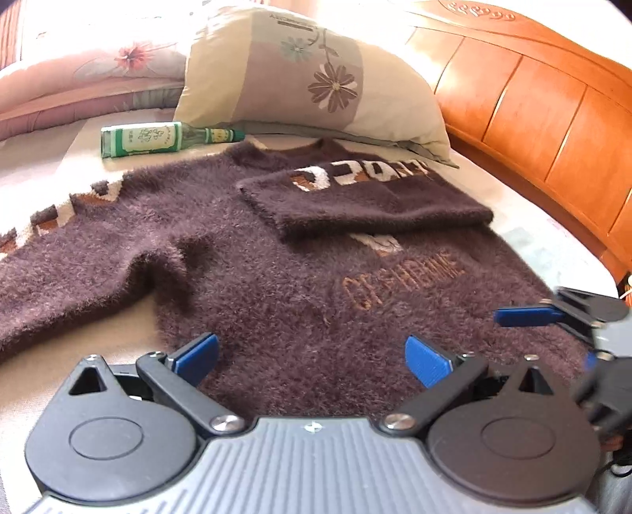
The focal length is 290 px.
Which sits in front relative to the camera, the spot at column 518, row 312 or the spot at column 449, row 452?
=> the spot at column 449, row 452
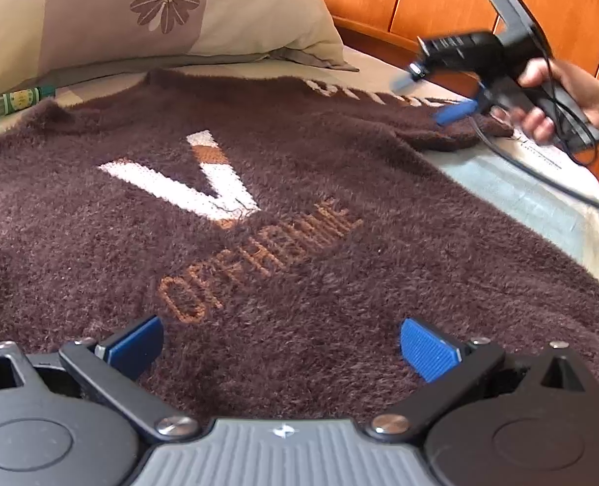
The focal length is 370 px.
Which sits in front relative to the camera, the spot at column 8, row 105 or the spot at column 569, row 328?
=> the spot at column 569, row 328
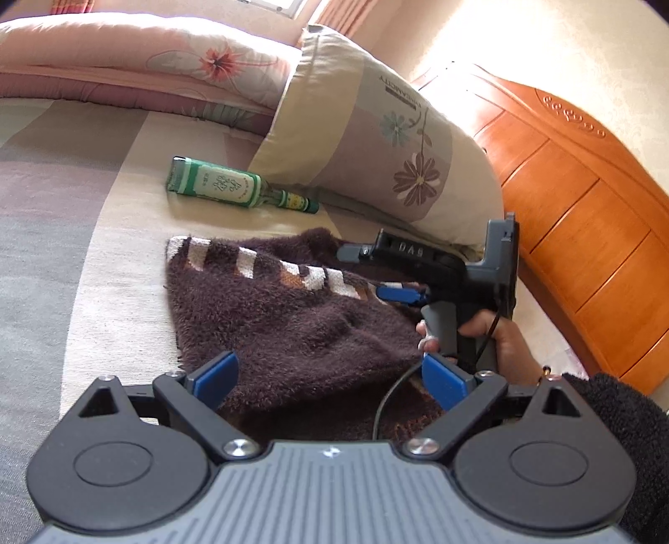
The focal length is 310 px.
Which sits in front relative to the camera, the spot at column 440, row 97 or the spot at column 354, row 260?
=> the spot at column 354, row 260
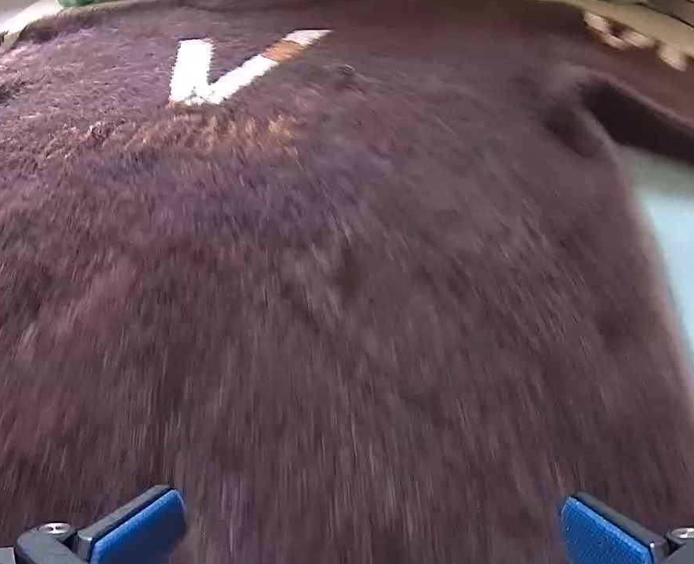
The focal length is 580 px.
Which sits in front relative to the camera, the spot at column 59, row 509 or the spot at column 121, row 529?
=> the spot at column 121, row 529
